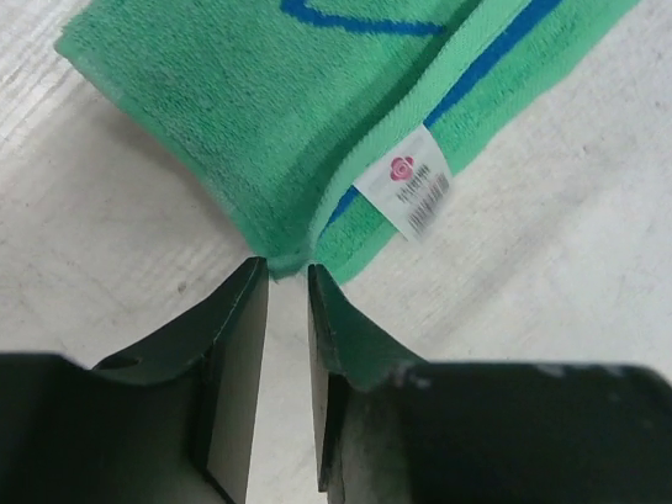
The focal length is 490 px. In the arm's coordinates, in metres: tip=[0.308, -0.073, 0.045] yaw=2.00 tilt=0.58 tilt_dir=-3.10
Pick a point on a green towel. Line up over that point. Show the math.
Green towel: at (278, 46)
Where the gripper would land: (274, 248)
Error right in the image ≈ 0.003 m
Error up in the image ≈ 0.066 m
Image right, in the arm's axes = (cos(yaw), sin(yaw)) = (cos(2.00), sin(2.00)) = (-0.416, 0.909)
Image up, in the arm's axes = (-sin(yaw), cos(yaw)) = (-0.909, -0.416)
Move = error right × image right + error up × image up = 0.003 × (-0.416, 0.909) + 0.066 × (-0.909, -0.416) = (-0.061, -0.025) m
Goal = tip + move = (0.308, -0.073) + (-0.061, -0.025) = (0.247, -0.098) m
Distance to move = √((-0.061)² + (-0.025)²) = 0.066 m
Lined up before moving (within 0.02 m)? 0.066 ≥ 0.02, so no
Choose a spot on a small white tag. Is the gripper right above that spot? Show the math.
Small white tag: at (407, 184)
Where the gripper would land: (274, 248)
Error right in the image ≈ 0.047 m
Error up in the image ≈ 0.020 m
Image right, in the arm's axes = (cos(yaw), sin(yaw)) = (cos(2.00), sin(2.00)) = (-0.416, 0.909)
Image up, in the arm's axes = (-sin(yaw), cos(yaw)) = (-0.909, -0.416)
Move = error right × image right + error up × image up = 0.047 × (-0.416, 0.909) + 0.020 × (-0.909, -0.416) = (-0.038, 0.034) m
Goal = tip + move = (0.308, -0.073) + (-0.038, 0.034) = (0.270, -0.039) m
Distance to move = √((-0.038)² + 0.034²) = 0.051 m
Lined up (within 0.02 m)? 0.051 ≥ 0.02, so no
